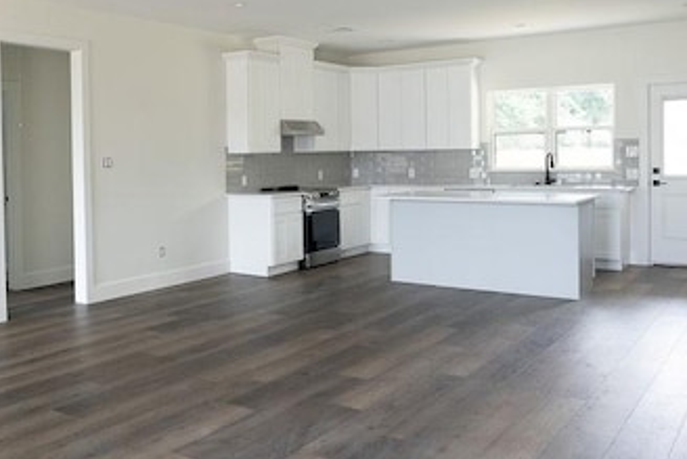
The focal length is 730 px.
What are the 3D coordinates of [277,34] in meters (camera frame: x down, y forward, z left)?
(-2.19, 8.09, 0.74)

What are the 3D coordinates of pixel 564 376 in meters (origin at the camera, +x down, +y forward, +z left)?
(0.83, 4.62, -1.25)

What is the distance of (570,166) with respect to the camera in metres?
9.10

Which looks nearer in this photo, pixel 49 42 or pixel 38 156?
pixel 49 42

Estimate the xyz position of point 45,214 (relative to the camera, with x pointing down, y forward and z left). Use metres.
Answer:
(-0.14, 7.35, 3.14)

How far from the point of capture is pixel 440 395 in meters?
4.22

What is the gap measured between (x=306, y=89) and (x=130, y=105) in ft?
8.44

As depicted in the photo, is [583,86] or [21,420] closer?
[21,420]

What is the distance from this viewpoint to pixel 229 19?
7.09 metres

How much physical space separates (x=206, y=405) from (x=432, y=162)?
6487 millimetres

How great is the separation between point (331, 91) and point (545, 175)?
2.73 m

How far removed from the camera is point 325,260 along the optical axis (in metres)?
8.69

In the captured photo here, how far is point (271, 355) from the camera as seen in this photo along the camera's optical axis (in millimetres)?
4886

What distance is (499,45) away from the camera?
9.31 metres

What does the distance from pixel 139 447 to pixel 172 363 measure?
51.7 inches

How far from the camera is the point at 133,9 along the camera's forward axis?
20.8ft

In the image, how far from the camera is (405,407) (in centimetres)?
401

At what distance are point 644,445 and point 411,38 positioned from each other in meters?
6.31

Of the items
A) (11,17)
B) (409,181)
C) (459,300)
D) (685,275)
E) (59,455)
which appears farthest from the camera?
(409,181)

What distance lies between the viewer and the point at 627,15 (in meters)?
7.89

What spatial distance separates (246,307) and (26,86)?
330 cm

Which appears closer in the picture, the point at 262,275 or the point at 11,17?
the point at 11,17

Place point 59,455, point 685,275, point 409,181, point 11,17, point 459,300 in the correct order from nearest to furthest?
1. point 59,455
2. point 11,17
3. point 459,300
4. point 685,275
5. point 409,181
